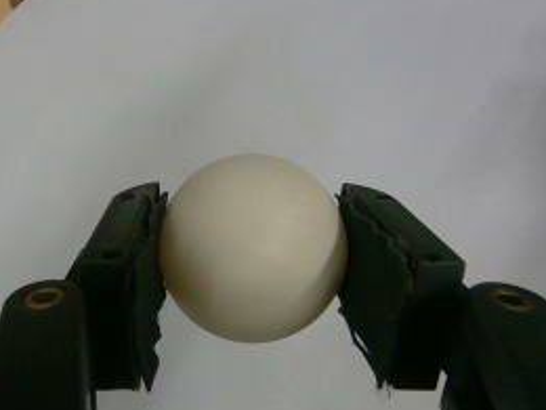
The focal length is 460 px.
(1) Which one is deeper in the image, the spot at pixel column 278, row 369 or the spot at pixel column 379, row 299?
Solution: the spot at pixel column 278, row 369
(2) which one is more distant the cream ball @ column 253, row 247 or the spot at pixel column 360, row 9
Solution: the spot at pixel column 360, row 9
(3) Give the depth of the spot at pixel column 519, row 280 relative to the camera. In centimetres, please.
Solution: 26.6 cm
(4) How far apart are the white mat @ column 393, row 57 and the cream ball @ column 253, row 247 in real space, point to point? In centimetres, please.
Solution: 25.6 cm
